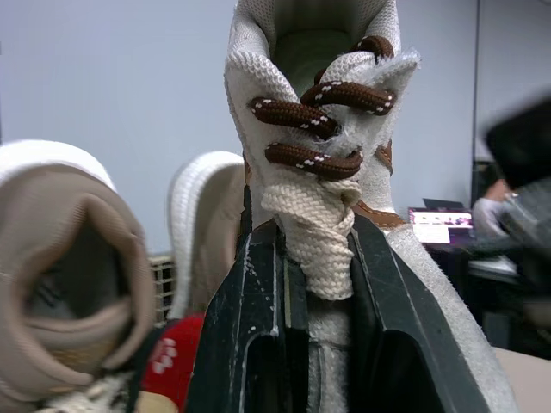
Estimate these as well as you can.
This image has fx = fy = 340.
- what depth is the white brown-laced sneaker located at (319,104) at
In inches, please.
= 2.8
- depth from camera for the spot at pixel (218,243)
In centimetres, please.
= 23.7
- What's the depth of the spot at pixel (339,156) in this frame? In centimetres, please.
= 6.9
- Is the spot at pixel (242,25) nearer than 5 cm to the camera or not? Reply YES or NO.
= NO.
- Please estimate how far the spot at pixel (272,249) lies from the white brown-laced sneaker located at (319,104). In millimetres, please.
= 31
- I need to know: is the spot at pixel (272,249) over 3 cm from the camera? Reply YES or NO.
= YES.
